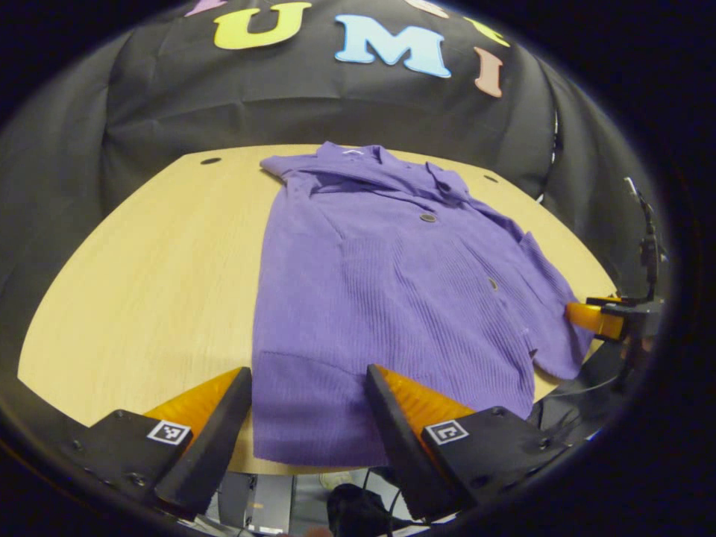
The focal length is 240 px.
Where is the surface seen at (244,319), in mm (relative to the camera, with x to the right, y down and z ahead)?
(-93, 49, 178)

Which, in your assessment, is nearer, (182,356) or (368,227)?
(182,356)

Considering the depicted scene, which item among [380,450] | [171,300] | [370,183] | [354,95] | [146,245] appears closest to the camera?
[380,450]

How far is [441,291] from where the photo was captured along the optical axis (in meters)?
0.236

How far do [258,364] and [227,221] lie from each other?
0.772ft

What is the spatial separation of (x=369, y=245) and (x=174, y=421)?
0.253m

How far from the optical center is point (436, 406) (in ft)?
0.315

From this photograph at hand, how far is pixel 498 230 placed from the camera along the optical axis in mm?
363

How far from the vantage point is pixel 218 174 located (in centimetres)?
43.1

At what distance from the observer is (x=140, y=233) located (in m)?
0.240

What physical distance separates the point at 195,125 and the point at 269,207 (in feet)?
2.240

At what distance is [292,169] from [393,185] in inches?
6.84

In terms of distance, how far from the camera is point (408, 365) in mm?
169

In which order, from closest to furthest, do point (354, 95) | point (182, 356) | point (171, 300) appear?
point (182, 356)
point (171, 300)
point (354, 95)

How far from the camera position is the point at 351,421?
124 millimetres

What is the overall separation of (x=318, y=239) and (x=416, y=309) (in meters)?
0.138

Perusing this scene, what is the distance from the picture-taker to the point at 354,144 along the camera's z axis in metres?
0.739

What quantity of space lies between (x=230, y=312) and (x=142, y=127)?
3.322ft

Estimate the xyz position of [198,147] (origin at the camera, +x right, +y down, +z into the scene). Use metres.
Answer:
(-0.555, -0.523, 0.622)

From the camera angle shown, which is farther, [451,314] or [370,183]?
[370,183]

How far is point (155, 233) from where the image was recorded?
0.803ft

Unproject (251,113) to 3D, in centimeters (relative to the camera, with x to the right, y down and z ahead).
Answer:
(-32.0, -60.2, 58.4)

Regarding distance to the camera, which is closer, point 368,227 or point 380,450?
point 380,450
